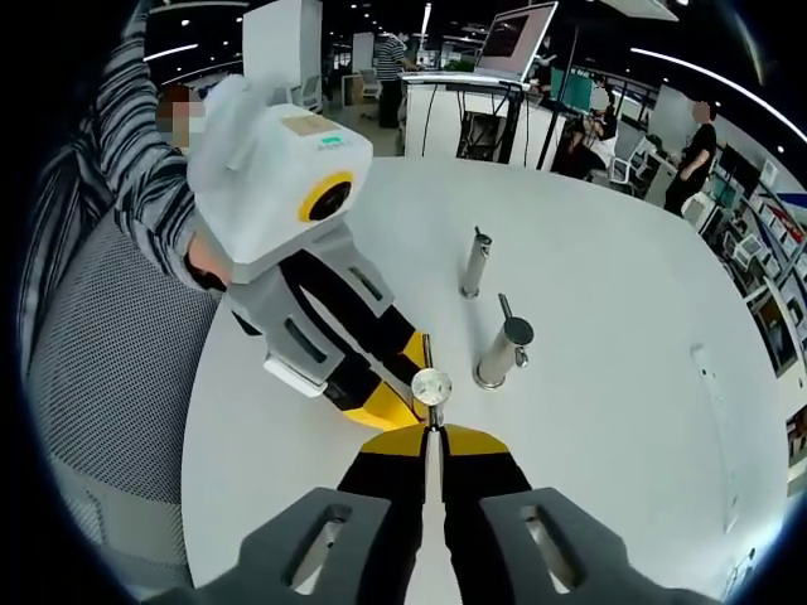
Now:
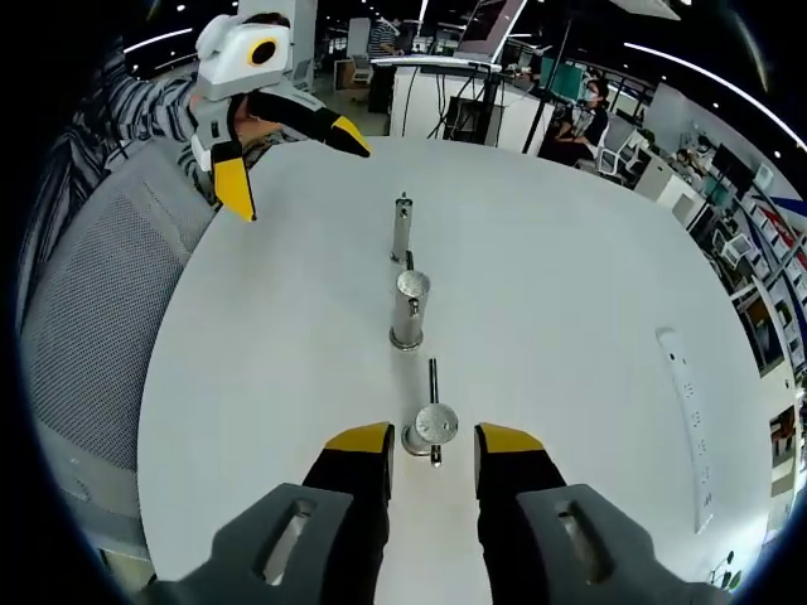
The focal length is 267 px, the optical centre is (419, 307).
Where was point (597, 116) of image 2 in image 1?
[607, 125]
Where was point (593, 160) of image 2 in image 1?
[605, 170]
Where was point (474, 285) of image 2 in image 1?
[540, 318]
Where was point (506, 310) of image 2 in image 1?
[570, 342]
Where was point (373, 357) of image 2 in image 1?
[459, 398]
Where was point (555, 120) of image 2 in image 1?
[565, 130]
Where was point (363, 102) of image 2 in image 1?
[374, 117]
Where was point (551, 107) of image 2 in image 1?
[563, 119]
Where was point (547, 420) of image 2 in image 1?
[611, 441]
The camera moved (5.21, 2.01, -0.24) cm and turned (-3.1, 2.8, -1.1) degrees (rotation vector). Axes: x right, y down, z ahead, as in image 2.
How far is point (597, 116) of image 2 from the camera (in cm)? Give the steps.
In image 1: (607, 125)
Lens distortion: too large to triangulate
Depth ≈ 133.4 cm
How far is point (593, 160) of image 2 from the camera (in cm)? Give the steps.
In image 1: (605, 170)
Lens distortion: too large to triangulate
Depth ≈ 163.4 cm
